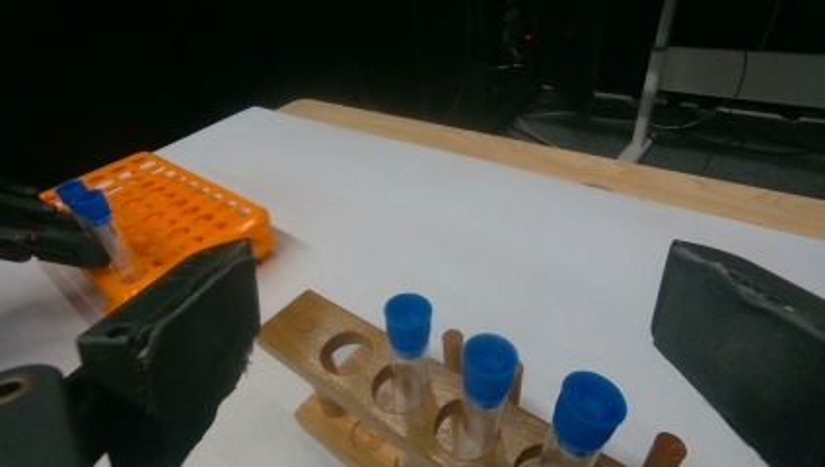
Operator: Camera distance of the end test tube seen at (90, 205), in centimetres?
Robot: 25.5
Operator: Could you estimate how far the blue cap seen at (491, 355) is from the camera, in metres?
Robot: 0.127
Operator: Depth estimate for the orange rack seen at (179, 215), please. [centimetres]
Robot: 36.1
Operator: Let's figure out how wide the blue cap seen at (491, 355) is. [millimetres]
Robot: 14
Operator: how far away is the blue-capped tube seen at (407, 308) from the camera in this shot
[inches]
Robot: 5.8
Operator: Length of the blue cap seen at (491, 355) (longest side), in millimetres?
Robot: 21
